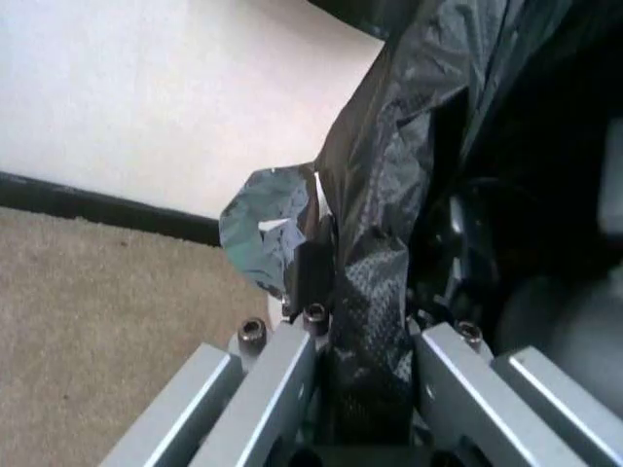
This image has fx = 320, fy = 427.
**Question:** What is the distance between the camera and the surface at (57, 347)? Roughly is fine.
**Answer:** 437 mm

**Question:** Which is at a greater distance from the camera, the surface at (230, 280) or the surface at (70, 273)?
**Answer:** the surface at (230, 280)

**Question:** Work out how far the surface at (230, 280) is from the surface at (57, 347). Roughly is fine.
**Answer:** 277 mm

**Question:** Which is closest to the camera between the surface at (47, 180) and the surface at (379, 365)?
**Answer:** the surface at (379, 365)

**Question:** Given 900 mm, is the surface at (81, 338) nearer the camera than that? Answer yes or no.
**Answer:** yes

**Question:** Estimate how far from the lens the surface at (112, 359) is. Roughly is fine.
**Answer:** 462 mm

